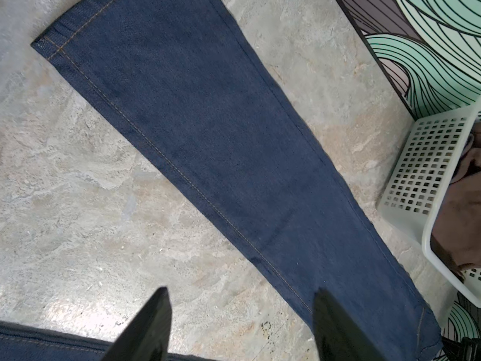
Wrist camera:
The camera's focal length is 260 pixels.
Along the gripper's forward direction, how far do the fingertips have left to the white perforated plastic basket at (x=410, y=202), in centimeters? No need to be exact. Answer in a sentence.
Counting only the direction the gripper points, the white perforated plastic basket at (x=410, y=202) is ahead of the jaw tips by 26 cm.

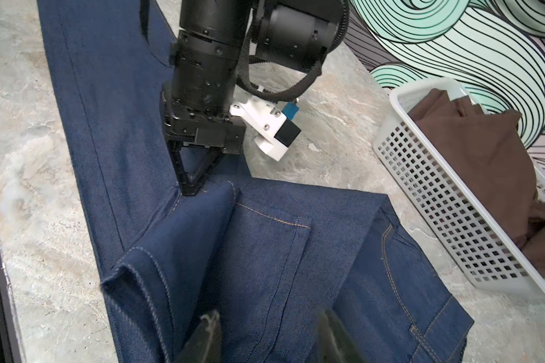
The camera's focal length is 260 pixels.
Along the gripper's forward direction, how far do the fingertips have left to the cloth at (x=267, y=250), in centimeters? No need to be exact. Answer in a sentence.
Counting only the direction the gripper points, the cloth at (x=267, y=250) is ahead of the jaw tips by 17 cm.

